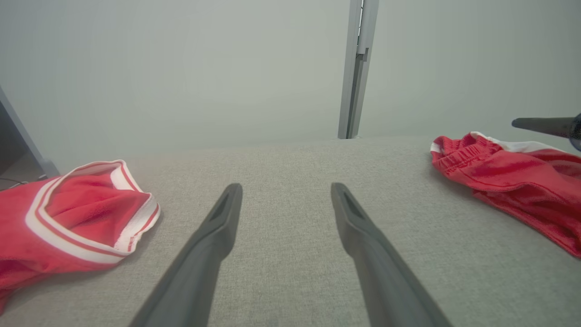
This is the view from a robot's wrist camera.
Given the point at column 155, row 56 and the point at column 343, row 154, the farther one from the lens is the point at column 155, row 56.
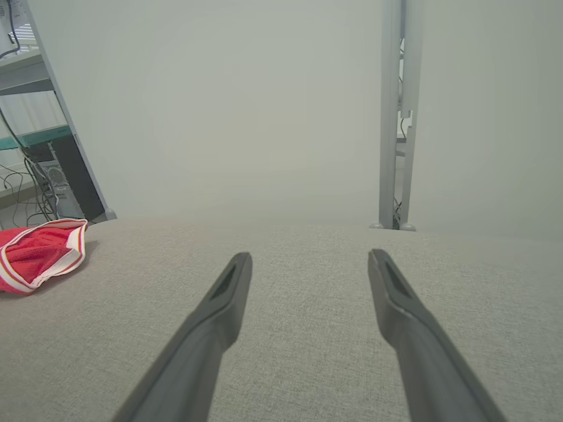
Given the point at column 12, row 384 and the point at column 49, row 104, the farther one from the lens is the point at column 49, row 104.
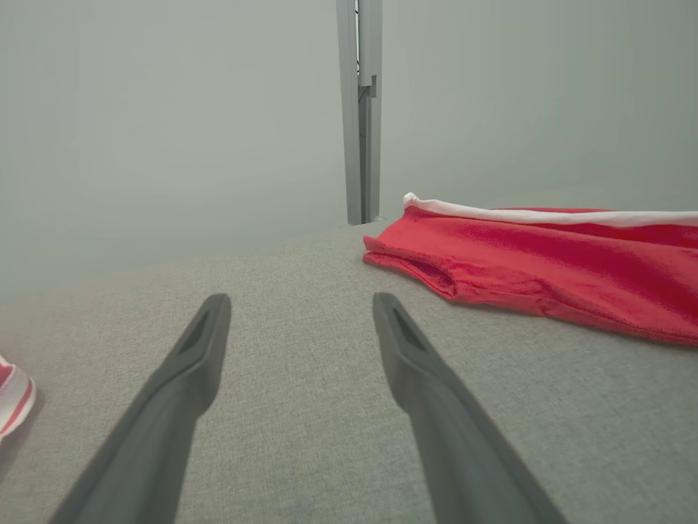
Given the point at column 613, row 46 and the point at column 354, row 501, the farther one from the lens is the point at column 613, row 46.
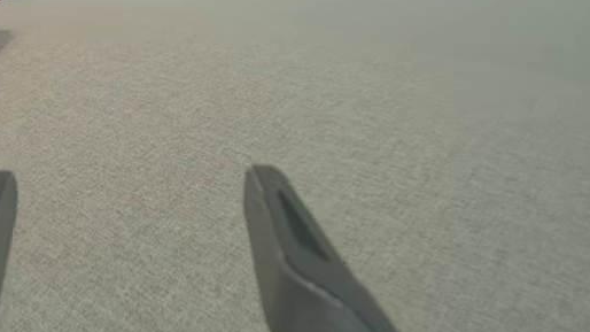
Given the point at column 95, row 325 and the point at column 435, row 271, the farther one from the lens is the point at column 435, row 271.
